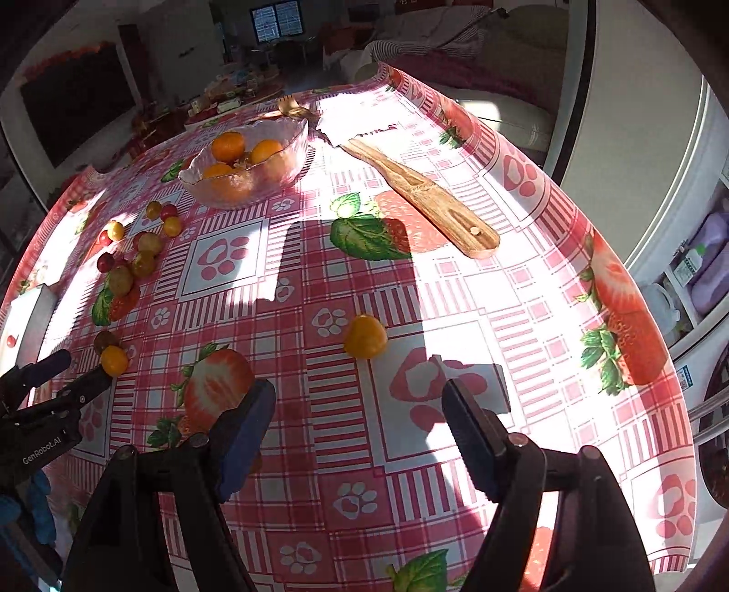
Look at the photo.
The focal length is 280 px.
Looking from the camera, should the label 'the yellow cherry tomato seen at column 365, row 340 is on the left of the yellow fruit seen at column 173, row 225' be rejected?
(A) yes
(B) no
Answer: A
Turning the picture 90 degrees clockwise into portrait, which half would hold the orange fruit seen at column 228, row 146, the top or bottom?
(A) top
(B) bottom
Answer: A
A vertical partition drawn in the image halfway between the orange fruit seen at column 228, row 146 and the yellow cherry tomato seen at column 365, row 340 splits the picture in two. Which part holds the yellow cherry tomato seen at column 365, row 340: left or right?
(A) right
(B) left
Answer: A
If they were matching objects, which would take up more pixels in this wrist-camera shot, the yellow fruit seen at column 173, row 225 or the yellow cherry tomato seen at column 365, row 340?
(A) the yellow fruit
(B) the yellow cherry tomato
Answer: B
If the arm drove the camera straight at either of the orange fruit seen at column 228, row 146 or the yellow cherry tomato seen at column 365, row 340 at the same speed, which would leave less time to stop before impact?
(A) the yellow cherry tomato
(B) the orange fruit
Answer: A
